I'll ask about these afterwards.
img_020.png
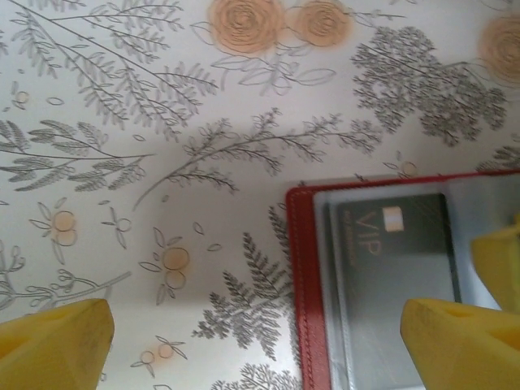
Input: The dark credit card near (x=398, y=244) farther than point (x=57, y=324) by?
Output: About 8 centimeters.
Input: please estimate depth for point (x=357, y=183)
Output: About 16 centimeters.
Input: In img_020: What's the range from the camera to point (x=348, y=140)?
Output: About 16 centimeters.
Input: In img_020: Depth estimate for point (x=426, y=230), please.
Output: About 15 centimeters.
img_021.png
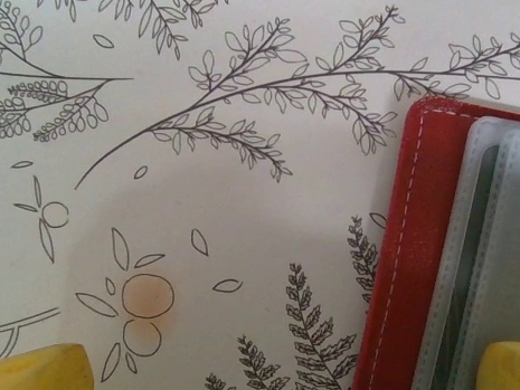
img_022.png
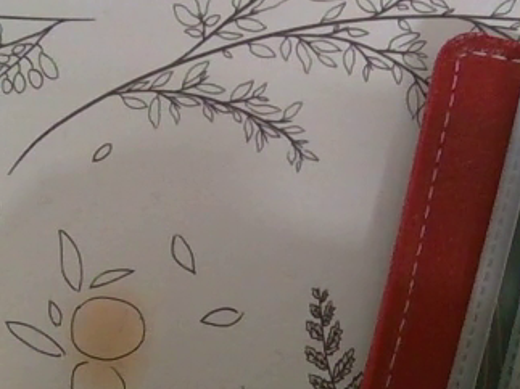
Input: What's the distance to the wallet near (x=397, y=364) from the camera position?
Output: About 10 centimeters.
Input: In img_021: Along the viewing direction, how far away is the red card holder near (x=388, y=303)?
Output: About 10 centimeters.
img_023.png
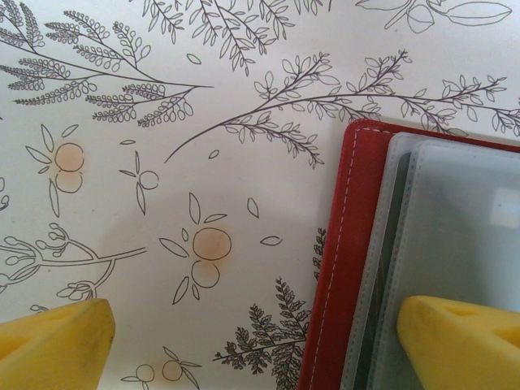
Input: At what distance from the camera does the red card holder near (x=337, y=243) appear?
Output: About 10 centimeters.
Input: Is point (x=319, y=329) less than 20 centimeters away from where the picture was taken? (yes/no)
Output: Yes.
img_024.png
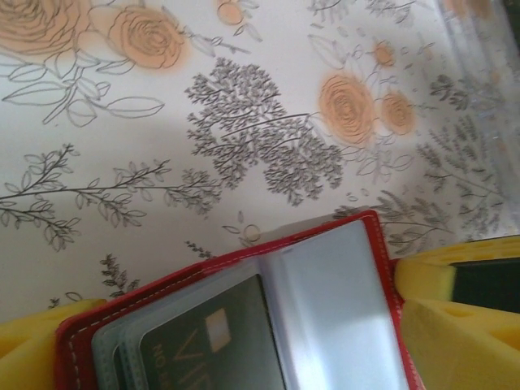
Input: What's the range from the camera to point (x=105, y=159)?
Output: About 11 centimeters.
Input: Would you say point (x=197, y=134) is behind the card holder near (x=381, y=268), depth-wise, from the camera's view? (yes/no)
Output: No.
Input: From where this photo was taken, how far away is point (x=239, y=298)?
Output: About 11 centimeters.
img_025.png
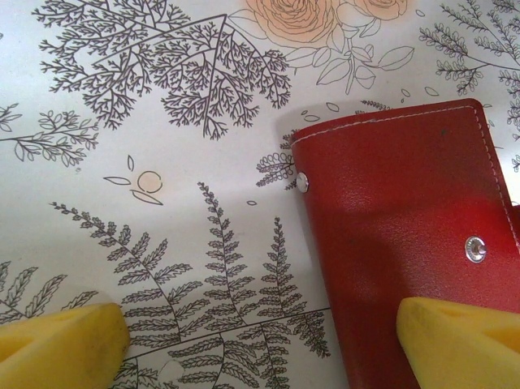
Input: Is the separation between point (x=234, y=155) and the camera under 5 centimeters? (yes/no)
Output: No.
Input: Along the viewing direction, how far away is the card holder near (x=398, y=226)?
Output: About 10 centimeters.
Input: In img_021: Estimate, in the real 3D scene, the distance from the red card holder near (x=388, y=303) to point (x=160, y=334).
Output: About 5 centimeters.
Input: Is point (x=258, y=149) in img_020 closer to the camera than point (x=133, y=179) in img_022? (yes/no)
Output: No.
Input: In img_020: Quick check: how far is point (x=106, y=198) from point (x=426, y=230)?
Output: About 16 centimeters.
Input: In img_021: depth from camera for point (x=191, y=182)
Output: About 11 centimeters.
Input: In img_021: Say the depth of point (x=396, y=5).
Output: About 10 centimeters.
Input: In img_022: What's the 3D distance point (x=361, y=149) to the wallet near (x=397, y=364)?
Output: About 4 centimeters.
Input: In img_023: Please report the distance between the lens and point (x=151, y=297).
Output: About 10 centimeters.
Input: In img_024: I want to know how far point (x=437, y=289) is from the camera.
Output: About 13 centimeters.
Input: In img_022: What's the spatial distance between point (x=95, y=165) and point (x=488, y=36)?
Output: About 7 centimeters.
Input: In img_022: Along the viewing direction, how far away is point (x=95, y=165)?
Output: About 11 centimeters.
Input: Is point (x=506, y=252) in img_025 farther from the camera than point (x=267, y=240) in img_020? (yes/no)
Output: No.
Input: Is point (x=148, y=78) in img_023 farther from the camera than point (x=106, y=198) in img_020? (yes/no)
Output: No.
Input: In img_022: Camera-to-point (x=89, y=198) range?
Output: About 11 centimeters.
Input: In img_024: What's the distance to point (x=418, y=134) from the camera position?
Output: About 20 centimeters.
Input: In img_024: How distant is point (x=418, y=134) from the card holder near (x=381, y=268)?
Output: About 9 centimeters.
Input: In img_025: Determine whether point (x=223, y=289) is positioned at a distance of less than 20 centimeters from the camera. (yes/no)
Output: Yes.
